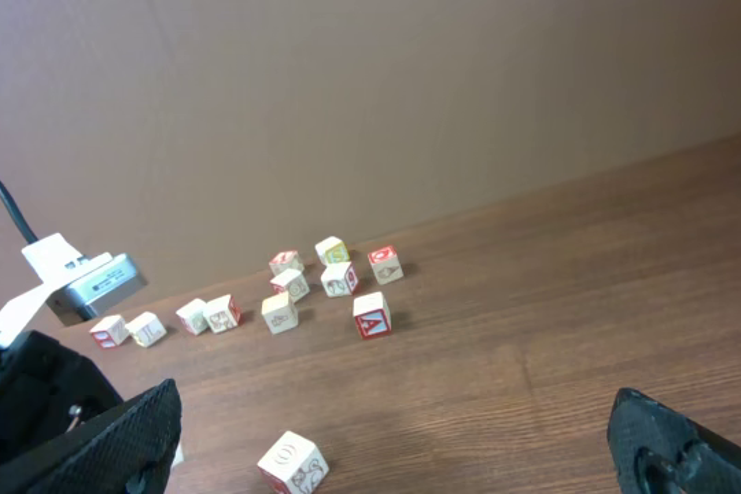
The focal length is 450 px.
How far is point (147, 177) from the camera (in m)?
0.597
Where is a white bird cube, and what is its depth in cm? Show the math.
Location: (279, 308)
Edges: (271, 296), (288, 329)
Size in pixels = sqrt((288 - 271)^2 + (329 - 296)^2) = 37 px
Real size: about 4.1 cm
Depth = focal length * real size / size in pixels = 450 * 4.1 / 37 = 49.9 cm
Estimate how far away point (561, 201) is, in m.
0.564
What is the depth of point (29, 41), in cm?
51.9
